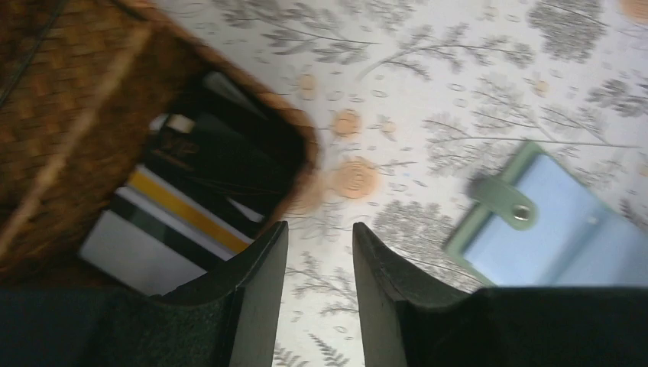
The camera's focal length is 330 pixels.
Please report the distance between the lens and the spot at pixel column 40, row 228.
15.1cm
Which is closer to the camera if you compare the spot at pixel column 621, row 105 and the spot at pixel column 571, row 323?
the spot at pixel column 571, row 323
At what distance from the camera does the spot at pixel column 570, row 74 appear?
23.7cm
Give me the range from the camera to the spot at pixel column 593, row 245.
24.9cm
At what distance from the camera does the spot at pixel column 46, row 229 appear?
15.6cm
What's the range from the camera to the spot at pixel column 166, row 24?
14.0cm
distance from the spot at pixel column 571, row 323 to the spot at pixel column 621, row 105?
29.7cm
distance from the spot at pixel column 46, row 229 to the spot at pixel column 40, row 228?
0.5cm
